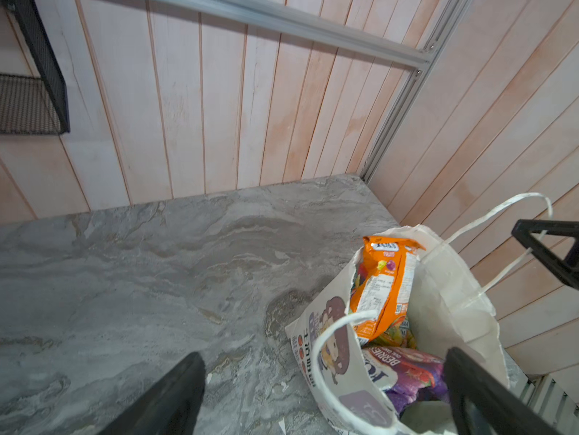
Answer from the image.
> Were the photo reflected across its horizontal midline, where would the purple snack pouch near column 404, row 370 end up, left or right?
right
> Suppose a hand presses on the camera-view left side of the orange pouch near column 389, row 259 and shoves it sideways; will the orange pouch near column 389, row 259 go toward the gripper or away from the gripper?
away from the gripper
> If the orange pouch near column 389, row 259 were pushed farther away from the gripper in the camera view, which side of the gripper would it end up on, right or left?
right
